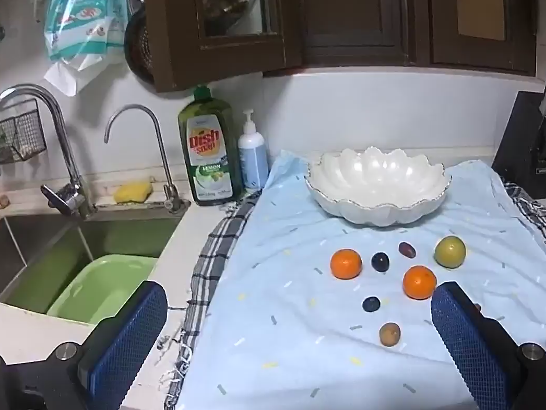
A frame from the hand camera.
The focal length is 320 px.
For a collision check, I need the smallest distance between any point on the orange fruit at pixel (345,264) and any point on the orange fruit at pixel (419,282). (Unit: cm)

6.7

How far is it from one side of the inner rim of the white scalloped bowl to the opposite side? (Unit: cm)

26.7

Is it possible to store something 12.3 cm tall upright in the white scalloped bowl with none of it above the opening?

No

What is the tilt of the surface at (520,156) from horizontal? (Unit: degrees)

88

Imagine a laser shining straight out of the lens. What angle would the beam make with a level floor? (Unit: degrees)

27

